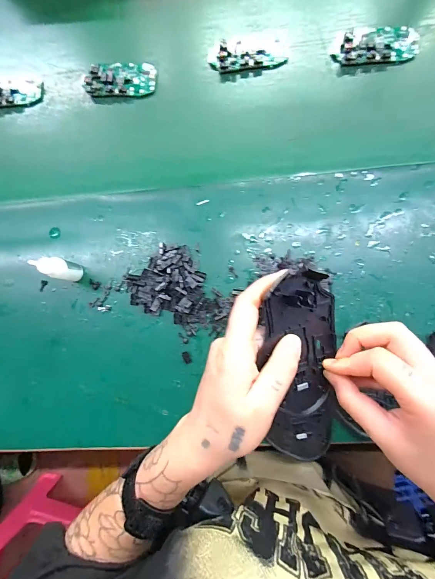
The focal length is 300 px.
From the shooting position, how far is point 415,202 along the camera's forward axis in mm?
336

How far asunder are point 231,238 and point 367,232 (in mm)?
153

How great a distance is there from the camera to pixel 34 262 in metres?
0.30

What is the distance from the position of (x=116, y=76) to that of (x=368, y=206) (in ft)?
1.17

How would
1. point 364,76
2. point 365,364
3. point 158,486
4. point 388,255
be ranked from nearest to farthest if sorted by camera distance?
point 365,364 < point 158,486 < point 388,255 < point 364,76

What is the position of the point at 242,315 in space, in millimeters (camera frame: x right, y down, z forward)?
(18, 19, 218)

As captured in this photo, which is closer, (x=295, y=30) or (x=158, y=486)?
(x=158, y=486)

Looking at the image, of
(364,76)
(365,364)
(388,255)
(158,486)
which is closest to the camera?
(365,364)

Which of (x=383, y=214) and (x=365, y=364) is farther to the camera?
(x=383, y=214)

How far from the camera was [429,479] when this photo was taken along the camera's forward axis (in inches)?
7.84

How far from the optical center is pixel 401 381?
195 millimetres

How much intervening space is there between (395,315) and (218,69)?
36.7cm

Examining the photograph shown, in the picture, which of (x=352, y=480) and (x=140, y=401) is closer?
(x=140, y=401)

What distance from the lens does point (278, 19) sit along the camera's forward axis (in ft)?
1.27

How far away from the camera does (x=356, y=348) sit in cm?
22.8

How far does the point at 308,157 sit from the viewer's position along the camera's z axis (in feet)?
1.16

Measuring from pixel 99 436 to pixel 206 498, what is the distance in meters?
0.15

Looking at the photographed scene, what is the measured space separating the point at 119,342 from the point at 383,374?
0.903ft

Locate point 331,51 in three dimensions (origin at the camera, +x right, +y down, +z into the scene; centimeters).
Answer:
(14.3, -29.9, 37.7)

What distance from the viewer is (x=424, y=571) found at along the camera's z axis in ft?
0.72

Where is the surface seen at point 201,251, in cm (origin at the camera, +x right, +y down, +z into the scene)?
(-1.9, -4.5, 35.3)

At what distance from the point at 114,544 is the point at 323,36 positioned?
0.60 m

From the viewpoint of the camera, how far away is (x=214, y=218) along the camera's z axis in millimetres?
356
